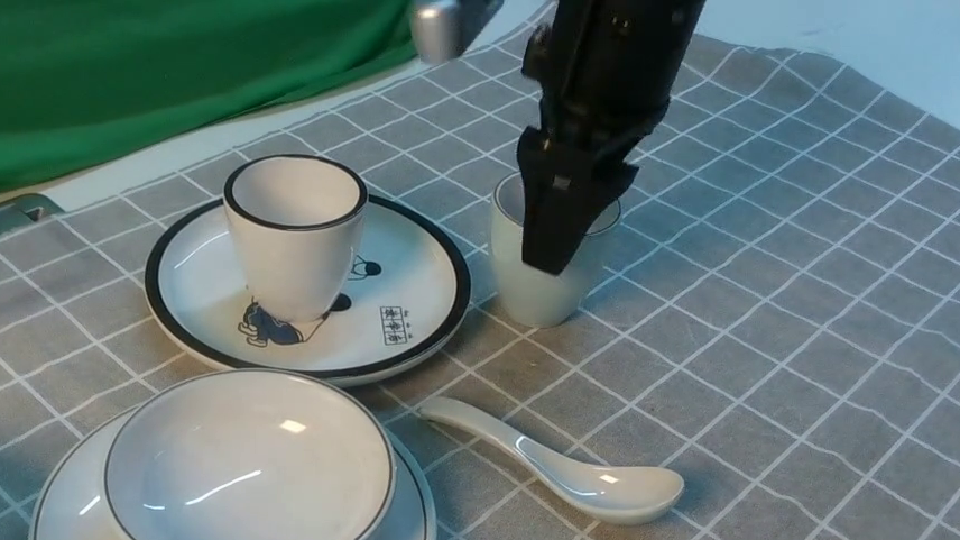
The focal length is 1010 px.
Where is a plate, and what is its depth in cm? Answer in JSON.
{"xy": [390, 323], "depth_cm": 59.4}
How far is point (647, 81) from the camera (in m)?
0.450
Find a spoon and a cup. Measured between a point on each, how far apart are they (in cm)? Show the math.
Spoon: at (625, 495), depth: about 49.9 cm
Cup: at (296, 198), depth: about 56.7 cm
Offset in the image plane: about 23.3 cm
Depth offset = 56.7 - 49.9 = 6.8 cm
Total distance = sqrt(offset in the image plane^2 + depth offset^2) = sqrt(23.3^2 + 6.8^2) = 24.3 cm
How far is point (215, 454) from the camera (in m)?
0.478
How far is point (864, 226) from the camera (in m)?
0.717
